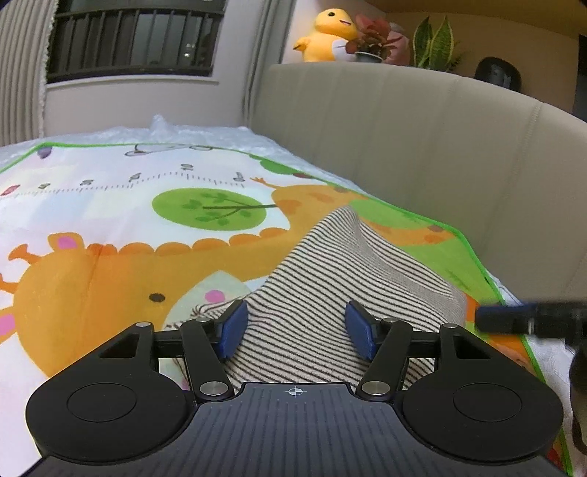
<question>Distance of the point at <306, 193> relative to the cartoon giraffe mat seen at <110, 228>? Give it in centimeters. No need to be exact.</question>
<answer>That's roughly 32 centimeters.</answer>
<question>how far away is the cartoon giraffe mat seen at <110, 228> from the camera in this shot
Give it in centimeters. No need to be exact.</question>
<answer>Estimated at 27 centimeters.</answer>
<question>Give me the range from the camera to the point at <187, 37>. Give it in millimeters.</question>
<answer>Around 1479 millimeters.</answer>
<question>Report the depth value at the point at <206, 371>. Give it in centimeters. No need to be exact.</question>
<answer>Depth: 7 centimeters.</answer>
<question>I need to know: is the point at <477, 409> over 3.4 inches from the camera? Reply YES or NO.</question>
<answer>NO</answer>
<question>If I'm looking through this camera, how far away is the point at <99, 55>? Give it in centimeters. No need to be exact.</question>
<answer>The camera is 120 centimeters from the point at <99, 55>.</answer>
